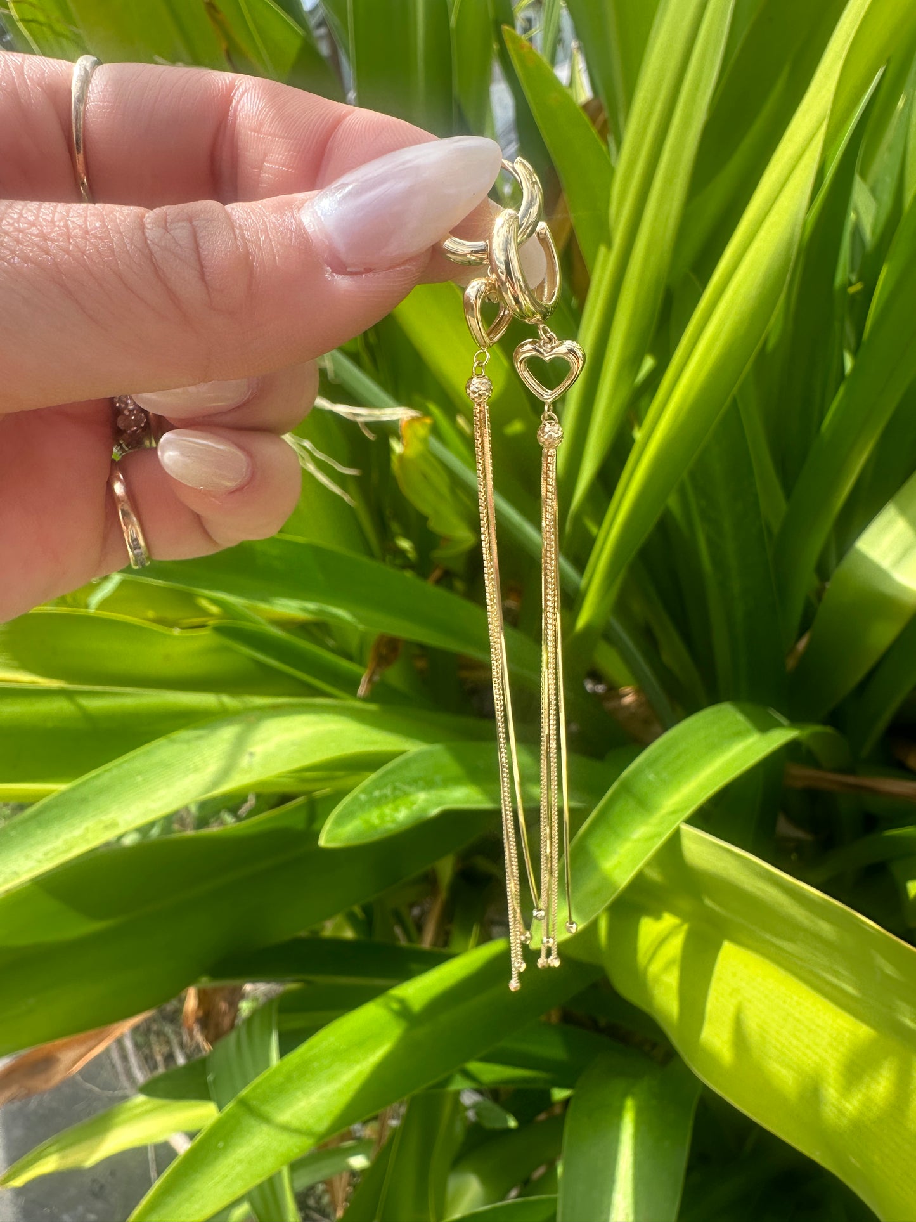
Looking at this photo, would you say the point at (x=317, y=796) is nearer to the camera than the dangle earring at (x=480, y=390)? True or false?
False.
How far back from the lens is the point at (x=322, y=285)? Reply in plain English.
The point at (x=322, y=285) lies at roughly 12 cm from the camera.
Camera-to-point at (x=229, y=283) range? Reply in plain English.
The depth at the point at (x=229, y=283) is 12 cm.
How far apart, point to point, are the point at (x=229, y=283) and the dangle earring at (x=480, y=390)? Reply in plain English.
The point at (x=229, y=283) and the dangle earring at (x=480, y=390) are 3 cm apart.
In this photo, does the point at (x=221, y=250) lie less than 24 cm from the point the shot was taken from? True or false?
True.
